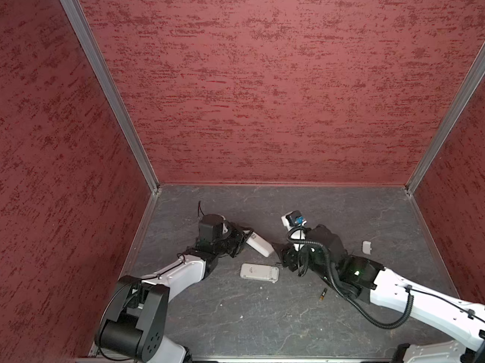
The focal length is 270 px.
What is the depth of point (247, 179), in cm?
126.0
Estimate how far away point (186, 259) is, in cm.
62.5
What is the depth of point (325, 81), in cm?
89.4
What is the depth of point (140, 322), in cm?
44.9
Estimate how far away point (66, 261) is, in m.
0.734
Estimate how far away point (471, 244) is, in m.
0.911
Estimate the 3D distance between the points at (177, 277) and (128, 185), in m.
0.671
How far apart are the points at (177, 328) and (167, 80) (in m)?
0.807
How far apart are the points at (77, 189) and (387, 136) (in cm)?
108.9
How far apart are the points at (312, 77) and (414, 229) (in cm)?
71.1
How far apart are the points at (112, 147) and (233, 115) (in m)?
0.446
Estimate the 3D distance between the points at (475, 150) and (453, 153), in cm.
11.3
